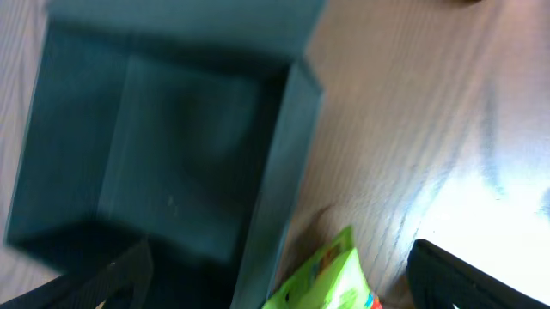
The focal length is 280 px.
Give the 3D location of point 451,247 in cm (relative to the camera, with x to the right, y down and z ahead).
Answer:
(12.2, 6.5, 19.3)

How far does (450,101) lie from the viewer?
19.5 centimetres

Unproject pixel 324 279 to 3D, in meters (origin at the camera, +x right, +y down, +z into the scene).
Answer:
(0.030, 0.077, 0.173)

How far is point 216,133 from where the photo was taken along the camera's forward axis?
248 mm

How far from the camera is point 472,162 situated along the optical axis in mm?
190

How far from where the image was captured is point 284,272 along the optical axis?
0.749ft

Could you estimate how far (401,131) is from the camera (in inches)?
8.03

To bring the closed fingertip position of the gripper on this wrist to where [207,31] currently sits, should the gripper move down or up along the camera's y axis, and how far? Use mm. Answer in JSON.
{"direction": "up", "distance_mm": 107}

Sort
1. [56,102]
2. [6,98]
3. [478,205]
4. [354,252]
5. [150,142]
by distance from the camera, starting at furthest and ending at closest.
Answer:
[6,98]
[150,142]
[56,102]
[478,205]
[354,252]

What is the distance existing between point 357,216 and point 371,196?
0.019 meters

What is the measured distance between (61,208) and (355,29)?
0.290 meters

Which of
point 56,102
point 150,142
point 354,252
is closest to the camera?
point 354,252

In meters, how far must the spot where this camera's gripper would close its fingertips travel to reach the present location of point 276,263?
0.142

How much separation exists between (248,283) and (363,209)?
10.0cm

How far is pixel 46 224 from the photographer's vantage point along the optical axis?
0.769ft

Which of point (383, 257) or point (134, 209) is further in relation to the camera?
point (134, 209)

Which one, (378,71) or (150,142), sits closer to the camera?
(378,71)

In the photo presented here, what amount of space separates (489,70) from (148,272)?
0.762 feet

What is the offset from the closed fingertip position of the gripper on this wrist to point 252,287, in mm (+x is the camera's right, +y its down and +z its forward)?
(-15, 52, 86)

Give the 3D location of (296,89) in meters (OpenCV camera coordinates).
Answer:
(0.011, -0.038, 0.161)

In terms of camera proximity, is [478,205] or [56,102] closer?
[478,205]

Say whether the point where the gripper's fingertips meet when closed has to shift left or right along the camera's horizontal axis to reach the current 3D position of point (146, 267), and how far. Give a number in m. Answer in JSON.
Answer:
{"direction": "left", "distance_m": 0.043}

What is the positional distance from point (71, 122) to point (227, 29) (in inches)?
6.79

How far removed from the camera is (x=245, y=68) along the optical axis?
0.658 ft

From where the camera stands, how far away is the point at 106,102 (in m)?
0.262

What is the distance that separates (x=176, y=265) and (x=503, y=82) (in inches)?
11.44

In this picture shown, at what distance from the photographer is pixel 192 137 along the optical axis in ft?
0.838
